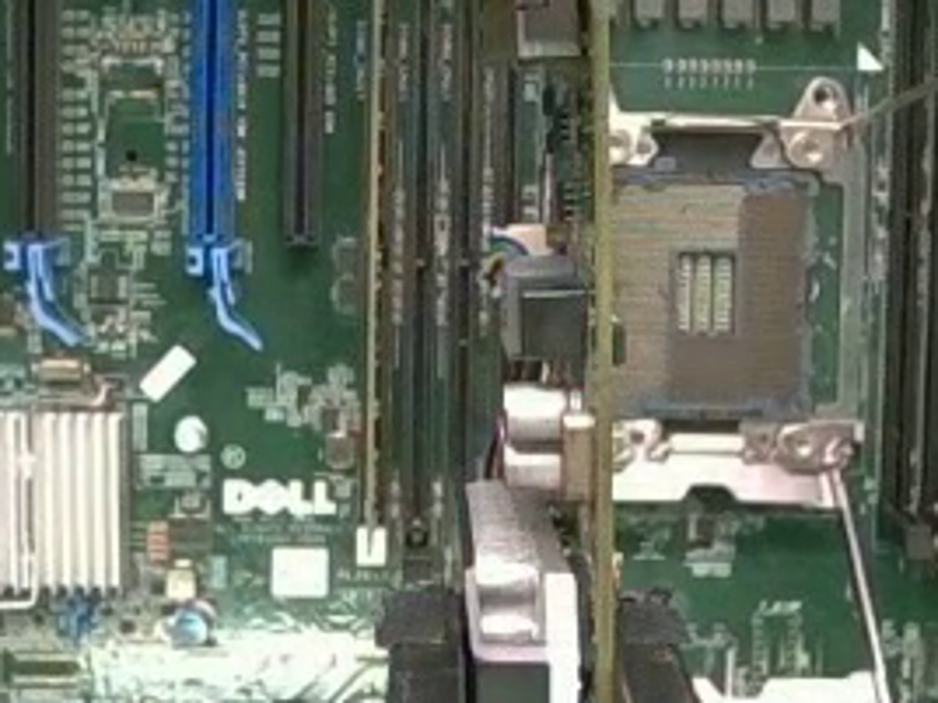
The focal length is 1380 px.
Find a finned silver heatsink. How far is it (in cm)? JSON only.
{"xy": [22, 484], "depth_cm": 31.8}
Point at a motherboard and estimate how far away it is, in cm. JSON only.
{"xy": [169, 204], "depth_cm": 32.2}
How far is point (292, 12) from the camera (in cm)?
32.0
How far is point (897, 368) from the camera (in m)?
0.329
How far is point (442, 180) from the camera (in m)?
0.322
